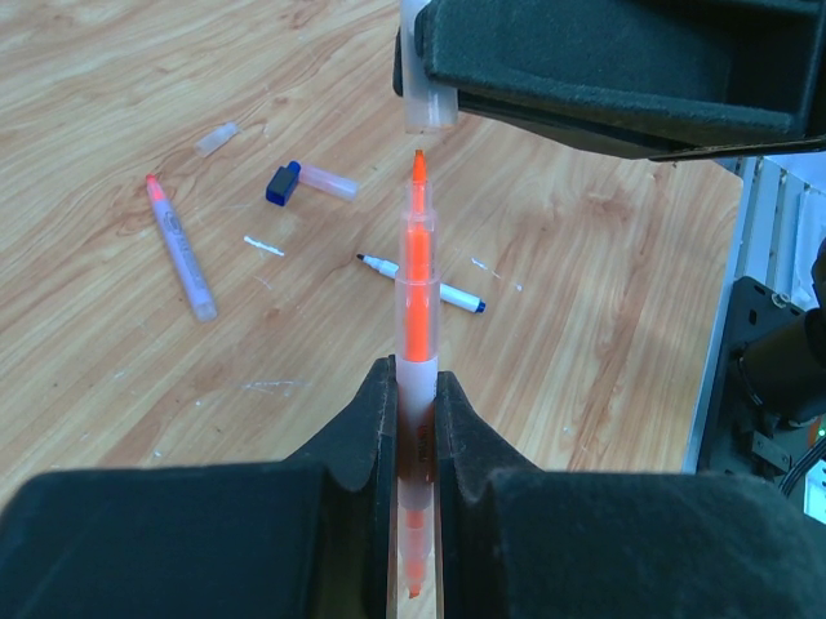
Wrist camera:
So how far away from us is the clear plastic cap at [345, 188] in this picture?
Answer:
338 millimetres
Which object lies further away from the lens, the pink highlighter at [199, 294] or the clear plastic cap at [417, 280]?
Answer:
The pink highlighter
